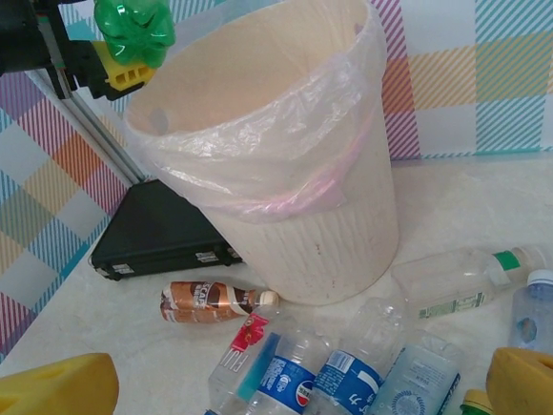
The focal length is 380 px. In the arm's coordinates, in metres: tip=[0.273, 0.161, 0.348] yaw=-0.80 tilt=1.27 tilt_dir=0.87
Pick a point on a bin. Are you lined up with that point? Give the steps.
Bin: pixel (318, 238)
Where the gripper would land if lowered vertically: below the picture
Error right in the picture ≈ -0.039 m
Error up in the picture ≈ 0.232 m
Picture right, in the arm's axes = (cos(yaw), sin(yaw)) = (cos(-0.80), sin(-0.80)) = (0.697, -0.717)
Picture up, in the arm's axes = (-sin(yaw), cos(yaw)) = (0.717, 0.697)
Move = error right * picture right + error up * picture up = -0.039 * (0.697, -0.717) + 0.232 * (0.717, 0.697) = (0.139, 0.190) m
Target = tip + move = (0.273, 0.161) + (0.139, 0.190) = (0.412, 0.351) m
Length of the move = sqrt(0.139^2 + 0.190^2) = 0.235 m
Lined up (within 0.02 m)? 0.235 >= 0.02, so no
